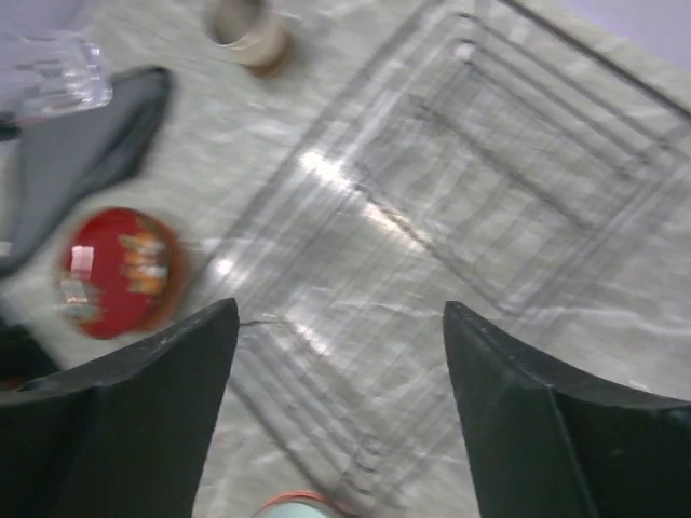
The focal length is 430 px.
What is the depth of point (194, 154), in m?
0.541
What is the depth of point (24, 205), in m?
0.588
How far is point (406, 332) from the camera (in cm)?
45.0
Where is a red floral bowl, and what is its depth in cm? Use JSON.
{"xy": [123, 264], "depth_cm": 50.8}
